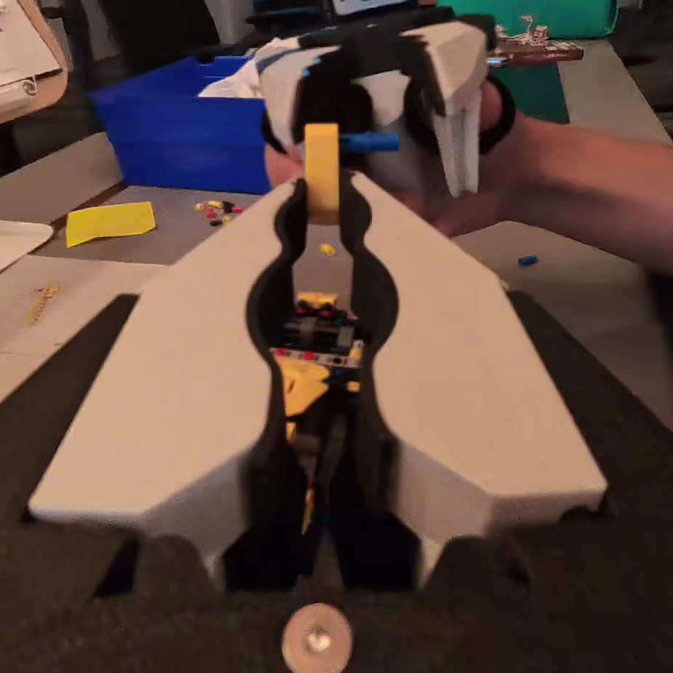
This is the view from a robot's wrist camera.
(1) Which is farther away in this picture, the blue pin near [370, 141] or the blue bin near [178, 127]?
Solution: The blue bin.
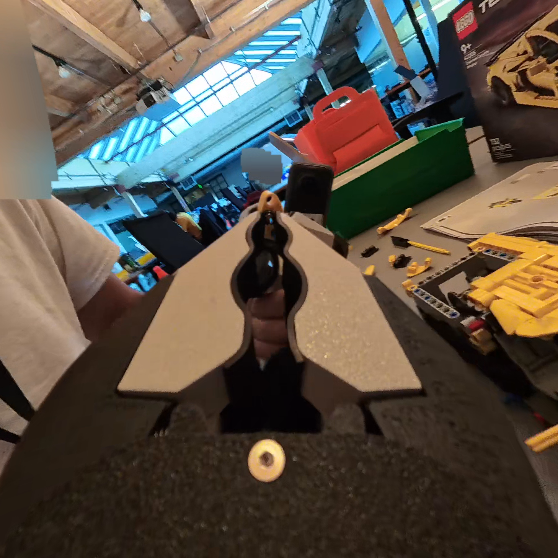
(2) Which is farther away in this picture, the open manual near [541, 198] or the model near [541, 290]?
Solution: The open manual.
